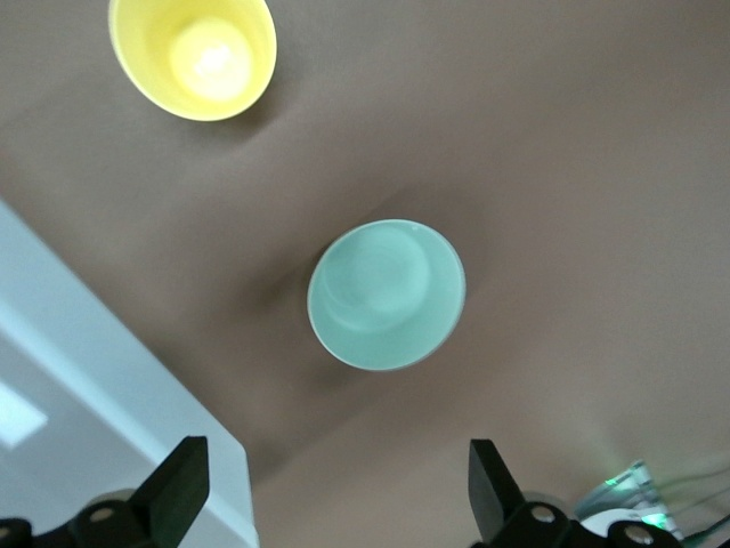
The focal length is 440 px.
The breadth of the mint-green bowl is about 12 centimetres.
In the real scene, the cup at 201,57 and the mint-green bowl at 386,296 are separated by 22 centimetres, point to point.
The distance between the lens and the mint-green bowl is 37 centimetres.
